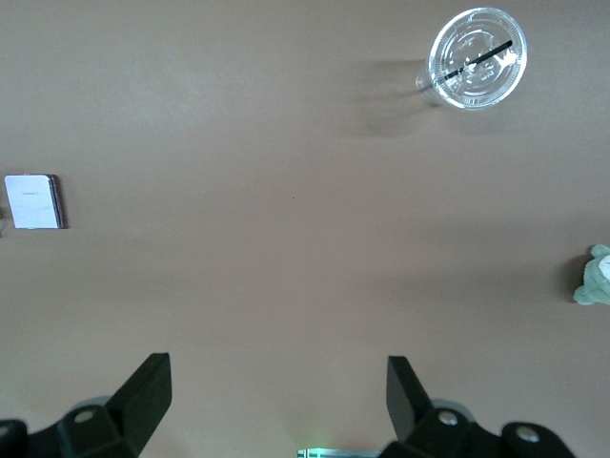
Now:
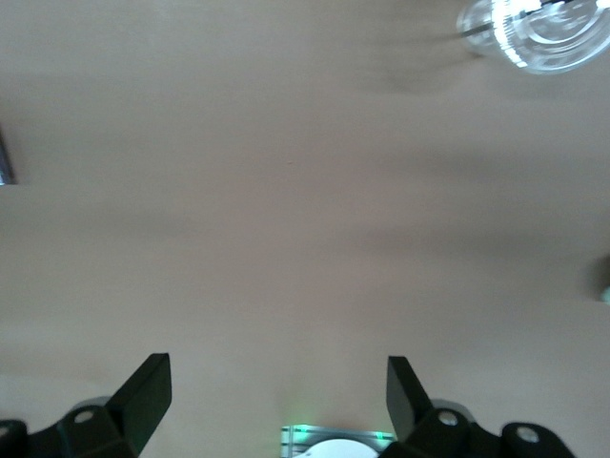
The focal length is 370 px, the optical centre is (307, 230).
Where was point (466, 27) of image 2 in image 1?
[422, 85]
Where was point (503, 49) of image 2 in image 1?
[443, 95]
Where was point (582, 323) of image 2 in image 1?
[561, 325]
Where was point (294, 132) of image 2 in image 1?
[296, 172]
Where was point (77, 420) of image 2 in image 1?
on the gripper
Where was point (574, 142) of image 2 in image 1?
[521, 166]
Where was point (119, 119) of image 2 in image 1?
[156, 170]
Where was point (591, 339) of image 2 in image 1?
[572, 340]
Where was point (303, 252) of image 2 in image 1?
[309, 273]
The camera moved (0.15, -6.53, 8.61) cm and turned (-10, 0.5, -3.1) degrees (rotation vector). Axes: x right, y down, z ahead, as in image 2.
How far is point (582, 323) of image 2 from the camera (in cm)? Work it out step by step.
In image 1: (561, 325)
Lens distortion: small
Corrected for the turn = (561, 325) rotated by (10, -0.5, 3.1) degrees = (545, 271)
Disparity in y = 271 - 323 = -52 px
Pixels from centre = 271 - 230 = 41 px
Depth = (focal length × move down - pixels from centre × move ahead) / disparity = (370 × (-6.53) - 41 × 8.61) / (-52) = (-2416.1 - 353.01) / (-52) = -2769.11 / (-52) = 53.3 cm
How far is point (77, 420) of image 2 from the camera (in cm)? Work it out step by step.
In image 1: it moves with the camera, so can't triangulate
Depth ≈ 10.2 cm
